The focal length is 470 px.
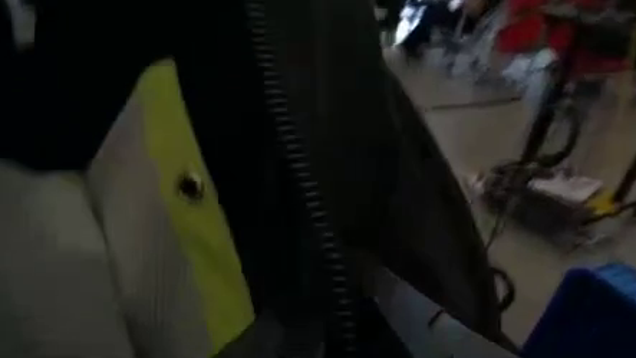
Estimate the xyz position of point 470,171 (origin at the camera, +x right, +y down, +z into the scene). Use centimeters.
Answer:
(83.1, -3.8, 261.2)

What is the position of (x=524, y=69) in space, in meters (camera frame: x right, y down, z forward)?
(1.578, -0.835, 3.671)

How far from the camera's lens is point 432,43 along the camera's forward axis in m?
4.061

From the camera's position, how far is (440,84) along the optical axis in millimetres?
3723

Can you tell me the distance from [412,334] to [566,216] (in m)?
2.494

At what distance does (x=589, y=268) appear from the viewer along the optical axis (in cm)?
135.0

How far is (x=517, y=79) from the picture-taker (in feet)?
12.170

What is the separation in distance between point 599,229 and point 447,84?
5.670 ft

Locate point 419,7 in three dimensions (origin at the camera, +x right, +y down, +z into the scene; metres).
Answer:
(0.856, -1.445, 4.021)

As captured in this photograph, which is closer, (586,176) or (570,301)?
(570,301)

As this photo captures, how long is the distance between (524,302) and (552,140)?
1061 millimetres

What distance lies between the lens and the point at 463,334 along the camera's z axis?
0.220 ft

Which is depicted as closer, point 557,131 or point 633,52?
point 633,52

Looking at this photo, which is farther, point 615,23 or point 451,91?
point 451,91

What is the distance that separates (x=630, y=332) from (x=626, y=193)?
1.332m

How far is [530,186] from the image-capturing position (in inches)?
91.15

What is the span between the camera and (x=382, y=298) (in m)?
0.079

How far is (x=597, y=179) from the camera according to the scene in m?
2.450

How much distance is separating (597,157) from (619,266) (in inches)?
55.44

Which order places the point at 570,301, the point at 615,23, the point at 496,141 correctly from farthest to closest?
the point at 496,141 → the point at 615,23 → the point at 570,301

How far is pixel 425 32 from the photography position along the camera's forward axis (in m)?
4.055

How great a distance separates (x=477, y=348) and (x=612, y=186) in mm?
2717

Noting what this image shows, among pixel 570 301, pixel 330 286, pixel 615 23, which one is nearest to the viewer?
pixel 330 286
